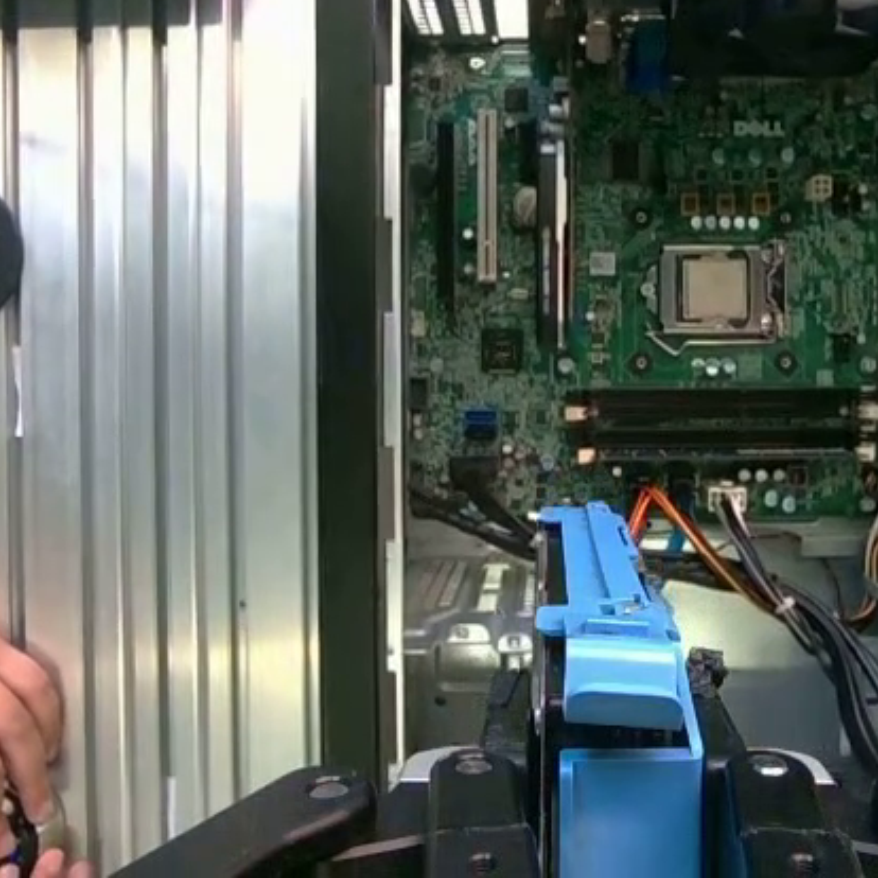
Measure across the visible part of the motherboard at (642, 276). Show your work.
Physical span ≈ 20.4 cm
Opposite edges: (638, 485), (647, 89)
Span in pixels = sqrt((647 - 638)^2 + (485 - 89)^2) = 396 px
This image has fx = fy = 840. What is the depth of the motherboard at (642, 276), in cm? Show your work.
Distance from the camera = focal length * physical span / span in pixels = 840 * 20.4 / 396 = 43.3 cm
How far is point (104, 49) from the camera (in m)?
0.442
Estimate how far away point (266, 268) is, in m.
0.444
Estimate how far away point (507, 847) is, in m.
0.090
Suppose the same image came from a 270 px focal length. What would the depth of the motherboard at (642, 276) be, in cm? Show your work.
Distance from the camera = focal length * physical span / span in pixels = 270 * 20.4 / 396 = 13.9 cm
